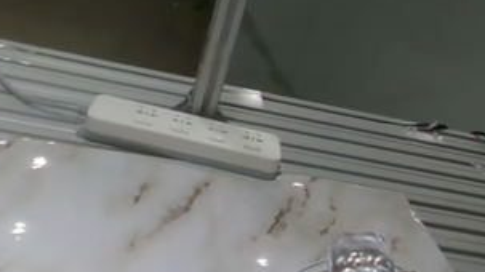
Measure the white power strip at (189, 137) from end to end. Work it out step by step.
Physical span ≈ 21.9 cm
Endpoints: (86, 115), (278, 157)
Span in the image = √((278 − 86)² + (157 − 115)²) = 197 px
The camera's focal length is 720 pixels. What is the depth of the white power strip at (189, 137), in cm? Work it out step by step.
Distance = focal length × physical span ÷ span in the image = 720 × 21.9 ÷ 197 = 80.0 cm
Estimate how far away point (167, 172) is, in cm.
77.4
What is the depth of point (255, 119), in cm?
96.0
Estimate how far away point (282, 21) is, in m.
2.008
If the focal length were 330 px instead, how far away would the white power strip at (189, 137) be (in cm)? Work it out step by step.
Distance = focal length × physical span ÷ span in the image = 330 × 21.9 ÷ 197 = 36.7 cm
